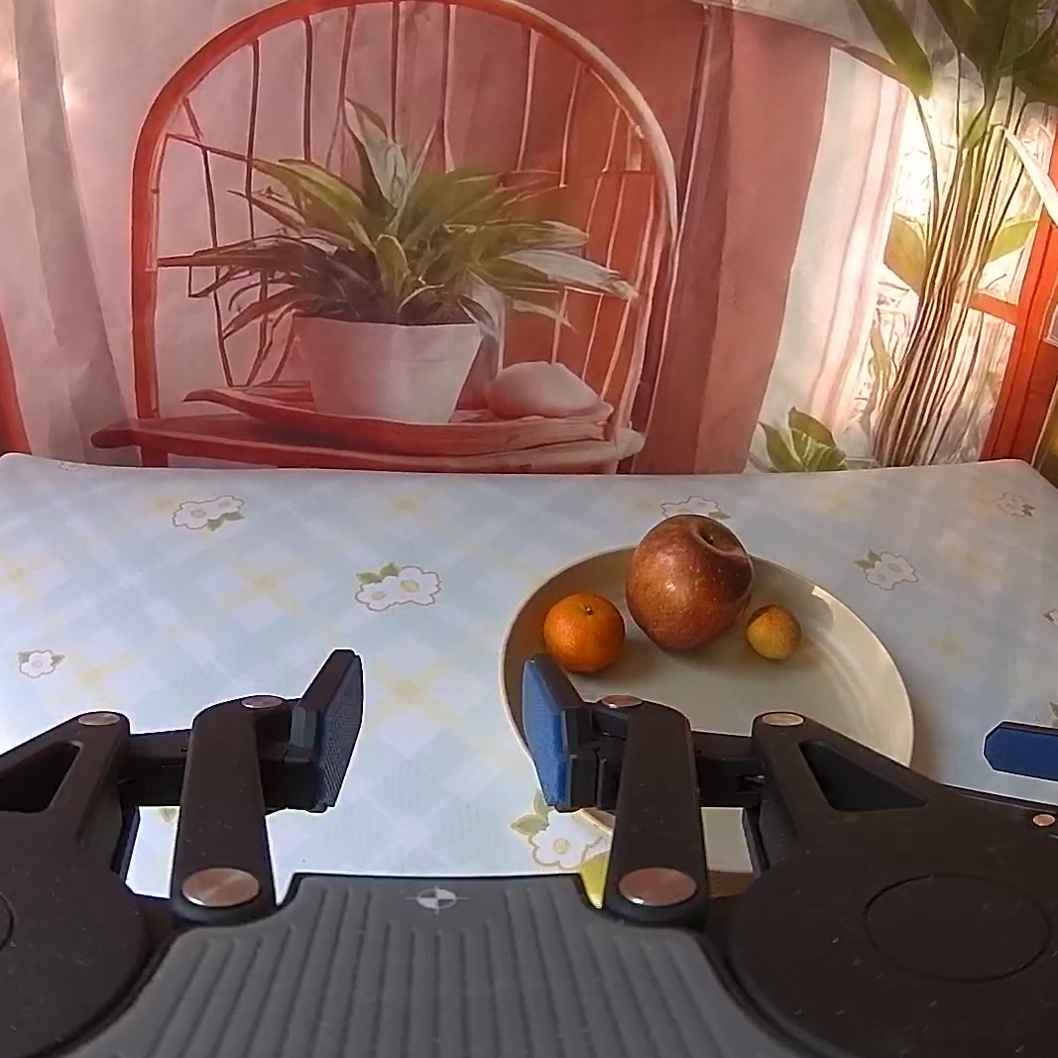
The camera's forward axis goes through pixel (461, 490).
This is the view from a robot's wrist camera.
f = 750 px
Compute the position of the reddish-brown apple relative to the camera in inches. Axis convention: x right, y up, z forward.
(4.5, -1.5, 12.7)
